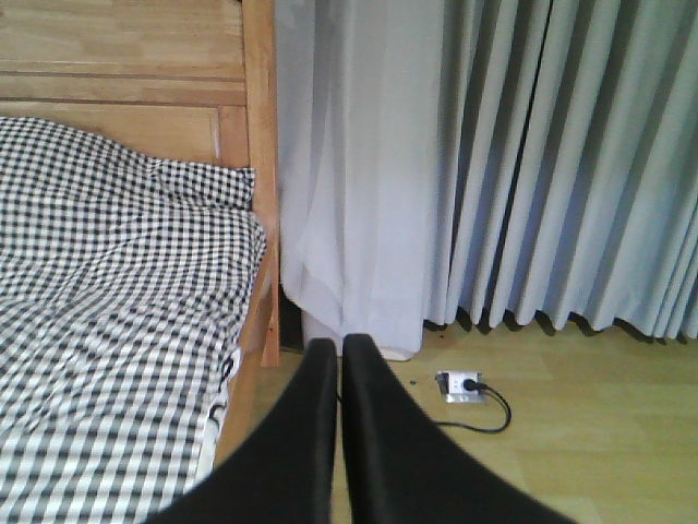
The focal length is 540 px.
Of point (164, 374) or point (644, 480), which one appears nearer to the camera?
point (164, 374)

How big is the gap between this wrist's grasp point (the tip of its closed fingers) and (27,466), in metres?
0.556

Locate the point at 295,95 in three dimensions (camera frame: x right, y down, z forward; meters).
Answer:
(-0.106, -0.356, 1.347)

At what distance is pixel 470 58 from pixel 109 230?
0.944 meters

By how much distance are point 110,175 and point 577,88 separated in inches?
45.39

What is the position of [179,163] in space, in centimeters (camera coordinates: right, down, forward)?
(-36.7, -17.5, 125.7)

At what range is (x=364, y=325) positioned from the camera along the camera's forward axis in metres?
1.488

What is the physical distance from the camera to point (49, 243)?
3.368 feet

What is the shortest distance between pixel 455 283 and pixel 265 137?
0.758 meters

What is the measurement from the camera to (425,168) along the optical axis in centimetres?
137.3

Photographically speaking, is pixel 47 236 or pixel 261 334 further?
pixel 261 334

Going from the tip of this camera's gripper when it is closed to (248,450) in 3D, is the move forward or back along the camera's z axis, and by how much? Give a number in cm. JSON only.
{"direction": "back", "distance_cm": 4.5}

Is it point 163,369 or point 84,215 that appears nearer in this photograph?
point 163,369

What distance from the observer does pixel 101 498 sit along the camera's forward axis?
1.744 ft

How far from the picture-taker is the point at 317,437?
0.078m

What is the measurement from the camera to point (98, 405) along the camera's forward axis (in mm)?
615

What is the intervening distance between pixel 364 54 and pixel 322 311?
0.660 m

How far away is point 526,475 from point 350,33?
1.089 meters

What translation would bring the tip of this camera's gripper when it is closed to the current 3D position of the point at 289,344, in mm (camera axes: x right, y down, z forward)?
(-144, 288, 1499)

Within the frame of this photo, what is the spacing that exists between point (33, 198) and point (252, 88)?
497mm

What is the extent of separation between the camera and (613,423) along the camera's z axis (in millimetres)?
1418

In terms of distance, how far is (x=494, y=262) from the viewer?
1641mm

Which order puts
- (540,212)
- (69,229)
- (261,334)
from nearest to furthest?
(69,229) → (261,334) → (540,212)

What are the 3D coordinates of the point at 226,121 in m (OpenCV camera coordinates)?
(-0.256, -0.268, 1.244)

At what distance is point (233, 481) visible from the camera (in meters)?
0.067

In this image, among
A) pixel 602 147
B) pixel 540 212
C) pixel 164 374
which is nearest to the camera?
pixel 164 374

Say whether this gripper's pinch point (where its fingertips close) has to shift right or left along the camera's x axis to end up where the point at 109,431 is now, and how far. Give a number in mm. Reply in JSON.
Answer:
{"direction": "left", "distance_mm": 246}
